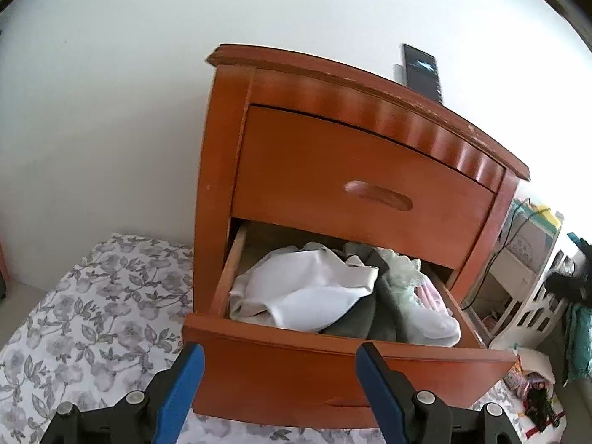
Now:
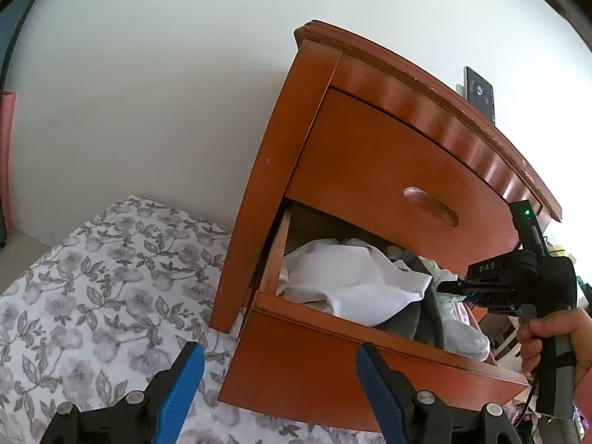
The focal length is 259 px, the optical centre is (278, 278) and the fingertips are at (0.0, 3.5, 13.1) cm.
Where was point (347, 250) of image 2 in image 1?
[294, 257]
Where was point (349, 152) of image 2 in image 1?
[281, 162]
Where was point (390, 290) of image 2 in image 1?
[331, 290]
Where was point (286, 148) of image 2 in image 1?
[222, 171]
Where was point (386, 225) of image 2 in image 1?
[336, 224]
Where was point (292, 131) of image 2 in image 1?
[223, 154]
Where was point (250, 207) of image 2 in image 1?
[202, 234]
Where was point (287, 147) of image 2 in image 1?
[223, 171]
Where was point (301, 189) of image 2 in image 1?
[245, 206]
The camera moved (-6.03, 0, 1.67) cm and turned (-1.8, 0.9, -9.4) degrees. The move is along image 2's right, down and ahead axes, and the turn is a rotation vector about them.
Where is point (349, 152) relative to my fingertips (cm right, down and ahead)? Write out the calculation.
Match in image 1: (281, 162)
Lens distortion: too large to triangulate
Depth by eye ≈ 26.9 cm
Right of the camera ≈ 8.3 cm
Down from the camera ≈ -14.8 cm
From the fingertips = (right, down, depth) - fingertips = (8.3, -14.8, 26.9) - (0.0, 3.5, 13.1) = (8.3, -18.3, 13.8) cm
Would the fingertips close on that exact spot? no
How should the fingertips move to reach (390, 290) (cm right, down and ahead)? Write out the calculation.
Match in image 1: (331, 290)
Lens distortion: too large to triangulate
Depth by eye ≈ 22.6 cm
Right of the camera ≈ 10.5 cm
Down from the camera ≈ 1.1 cm
From the fingertips = (right, down, depth) - fingertips = (10.5, 1.1, 22.6) - (0.0, 3.5, 13.1) = (10.5, -2.4, 9.5) cm
Would the fingertips close on that exact spot? no
